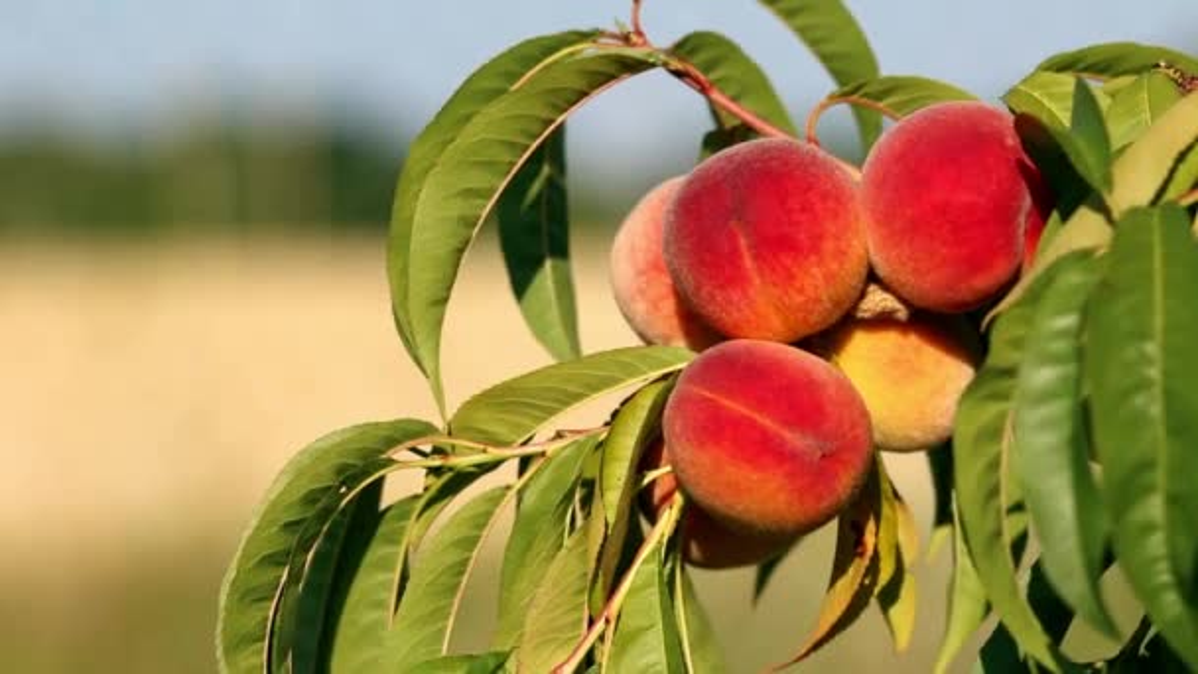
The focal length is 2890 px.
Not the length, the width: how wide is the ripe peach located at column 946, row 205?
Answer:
7.0 cm
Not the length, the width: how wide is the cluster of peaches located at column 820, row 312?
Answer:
12.9 cm
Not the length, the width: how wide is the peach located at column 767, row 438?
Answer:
6.5 cm
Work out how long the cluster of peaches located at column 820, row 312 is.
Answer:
18.0 cm
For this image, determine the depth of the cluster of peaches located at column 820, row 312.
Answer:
99.2 cm
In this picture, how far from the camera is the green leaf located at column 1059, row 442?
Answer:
79.6 cm
